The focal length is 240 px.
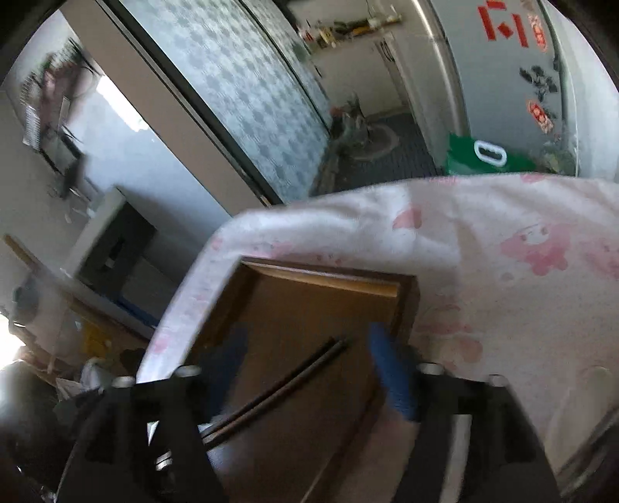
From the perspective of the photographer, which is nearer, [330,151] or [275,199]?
[275,199]

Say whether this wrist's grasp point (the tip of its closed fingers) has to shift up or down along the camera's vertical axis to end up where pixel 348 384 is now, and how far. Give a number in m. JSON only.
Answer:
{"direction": "down", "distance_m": 0.042}

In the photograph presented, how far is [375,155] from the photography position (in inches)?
52.10

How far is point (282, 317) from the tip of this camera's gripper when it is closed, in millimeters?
70

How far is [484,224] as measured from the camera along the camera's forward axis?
0.511 ft

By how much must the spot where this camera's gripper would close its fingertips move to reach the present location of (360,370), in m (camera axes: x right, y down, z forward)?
(0.031, 0.033, 0.008)

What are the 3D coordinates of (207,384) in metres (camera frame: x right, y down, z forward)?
(-0.038, 0.046, 0.074)

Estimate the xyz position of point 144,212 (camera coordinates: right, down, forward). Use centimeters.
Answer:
(-60.6, -17.8, 71.3)

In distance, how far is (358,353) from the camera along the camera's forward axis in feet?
0.475

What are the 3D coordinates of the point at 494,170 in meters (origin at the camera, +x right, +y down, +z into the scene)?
(0.493, -0.241, 0.452)

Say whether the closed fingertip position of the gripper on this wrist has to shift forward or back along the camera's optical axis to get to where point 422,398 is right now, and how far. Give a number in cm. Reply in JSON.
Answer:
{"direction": "back", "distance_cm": 6.2}

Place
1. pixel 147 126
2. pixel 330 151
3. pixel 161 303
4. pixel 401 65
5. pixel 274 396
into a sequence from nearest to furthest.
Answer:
pixel 274 396 → pixel 147 126 → pixel 401 65 → pixel 161 303 → pixel 330 151

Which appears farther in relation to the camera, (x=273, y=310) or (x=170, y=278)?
(x=170, y=278)

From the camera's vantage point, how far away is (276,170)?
3.013ft

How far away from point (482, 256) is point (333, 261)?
13.0cm

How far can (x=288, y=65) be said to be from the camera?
1112 mm

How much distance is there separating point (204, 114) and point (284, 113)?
0.547m

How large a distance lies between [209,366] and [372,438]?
0.107 meters

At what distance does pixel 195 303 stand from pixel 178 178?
42.5 centimetres

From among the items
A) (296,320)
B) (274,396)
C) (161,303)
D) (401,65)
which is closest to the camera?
(274,396)

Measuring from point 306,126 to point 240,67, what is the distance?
0.548 metres

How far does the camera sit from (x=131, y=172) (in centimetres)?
54.6

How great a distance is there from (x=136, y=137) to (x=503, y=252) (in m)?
0.737

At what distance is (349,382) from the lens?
0.442 ft

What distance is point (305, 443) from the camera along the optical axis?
121mm

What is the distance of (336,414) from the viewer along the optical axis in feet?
0.412

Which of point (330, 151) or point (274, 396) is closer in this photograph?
point (274, 396)
